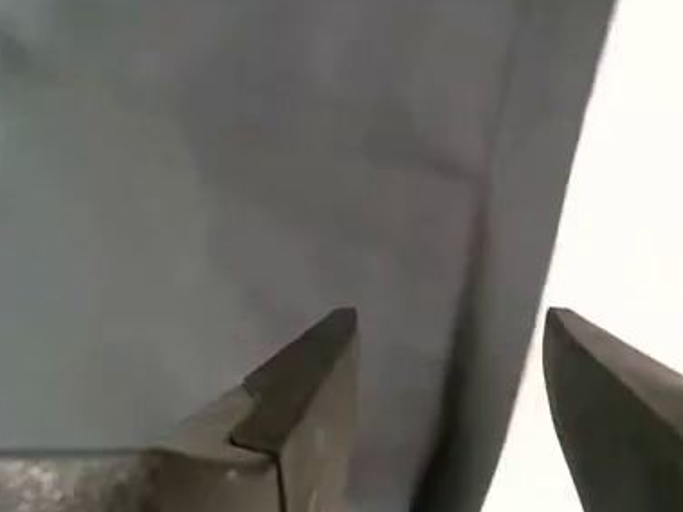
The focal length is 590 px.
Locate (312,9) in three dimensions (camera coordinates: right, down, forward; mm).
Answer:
(-8, -66, 155)

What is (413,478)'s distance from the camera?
15.6cm

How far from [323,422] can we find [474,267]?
8.7cm

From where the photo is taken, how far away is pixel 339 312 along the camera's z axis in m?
0.103

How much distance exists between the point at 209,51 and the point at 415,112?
59 mm

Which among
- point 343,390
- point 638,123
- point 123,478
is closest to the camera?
point 123,478

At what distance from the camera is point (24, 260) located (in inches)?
6.74

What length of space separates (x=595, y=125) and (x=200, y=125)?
106mm

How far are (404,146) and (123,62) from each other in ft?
0.267

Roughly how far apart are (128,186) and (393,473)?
10.6cm

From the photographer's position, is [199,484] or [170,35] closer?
[199,484]

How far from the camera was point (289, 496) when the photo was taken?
0.064 m

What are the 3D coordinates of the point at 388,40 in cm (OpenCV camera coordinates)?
(1.3, -5.8, 15.3)

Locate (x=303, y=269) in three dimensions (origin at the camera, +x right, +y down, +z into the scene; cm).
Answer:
(-1.0, 0.4, 16.4)

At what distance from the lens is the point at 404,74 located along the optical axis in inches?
6.02

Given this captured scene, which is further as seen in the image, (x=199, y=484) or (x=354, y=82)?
(x=354, y=82)

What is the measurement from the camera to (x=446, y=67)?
0.151 metres

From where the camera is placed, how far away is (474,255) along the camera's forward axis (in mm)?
153

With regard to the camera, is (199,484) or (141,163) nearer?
(199,484)

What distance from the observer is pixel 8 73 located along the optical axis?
0.169m

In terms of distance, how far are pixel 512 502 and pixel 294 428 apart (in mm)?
111

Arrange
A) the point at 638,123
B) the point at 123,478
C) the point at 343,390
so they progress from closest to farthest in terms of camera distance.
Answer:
the point at 123,478
the point at 343,390
the point at 638,123

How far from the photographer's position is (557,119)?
0.148 meters
